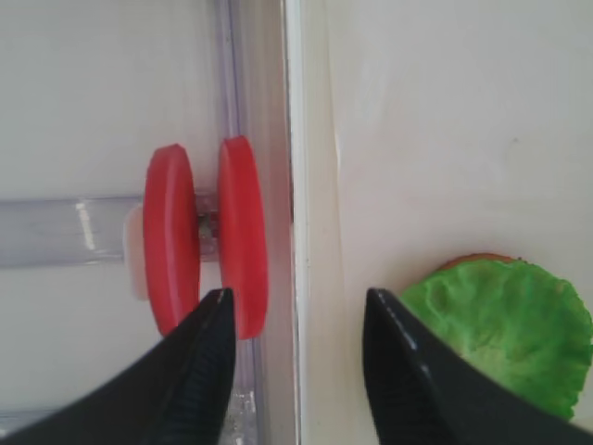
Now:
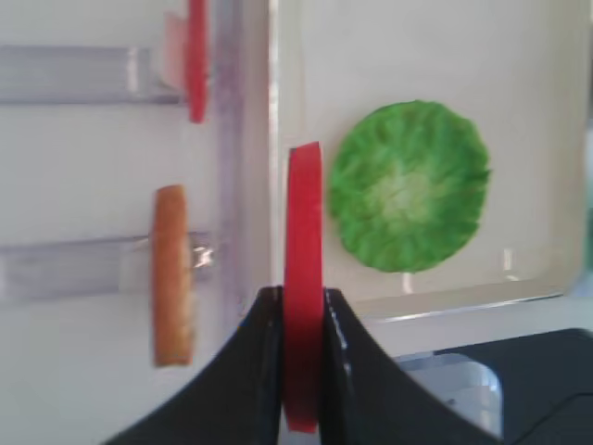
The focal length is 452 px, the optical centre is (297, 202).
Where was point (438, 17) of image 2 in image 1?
[540, 122]
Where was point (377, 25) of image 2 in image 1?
[447, 141]
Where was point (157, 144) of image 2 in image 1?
hidden
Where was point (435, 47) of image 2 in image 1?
[532, 165]
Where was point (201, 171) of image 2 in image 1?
hidden
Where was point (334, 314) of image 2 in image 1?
on the gripper
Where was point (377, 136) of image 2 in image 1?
[437, 304]
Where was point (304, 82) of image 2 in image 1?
[341, 221]
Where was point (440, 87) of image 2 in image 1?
[534, 217]
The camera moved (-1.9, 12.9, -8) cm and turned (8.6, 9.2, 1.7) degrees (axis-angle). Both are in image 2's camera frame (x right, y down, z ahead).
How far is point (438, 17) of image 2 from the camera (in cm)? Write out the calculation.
Same point in image 1: (540, 122)
Lens distortion: small
Corrected for the turn = (540, 122) rotated by (-8.6, -9.2, -1.7) degrees = (449, 188)
Shift in y = 188 - 17 = 171 px
Pixels from centre = 188 - 202 = -14 px
Depth = (focal length · move down - pixels from centre · move ahead) / shift = (452 · 12.9 - (-14) · (-8)) / 171 = (5830.8 - 112) / 171 = 5718.8 / 171 = 33.4 cm
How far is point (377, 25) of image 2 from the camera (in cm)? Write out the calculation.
Same point in image 1: (447, 141)
Lens distortion: small
Corrected for the turn = (447, 141) rotated by (-8.6, -9.2, -1.7) degrees = (368, 207)
Shift in y = 207 - 25 = 182 px
Pixels from centre = 207 - 202 = 5 px
Depth = (focal length · move down - pixels from centre · move ahead) / shift = (452 · 12.9 - 5 · (-8)) / 182 = (5830.8 - (-40)) / 182 = 5870.8 / 182 = 32.3 cm
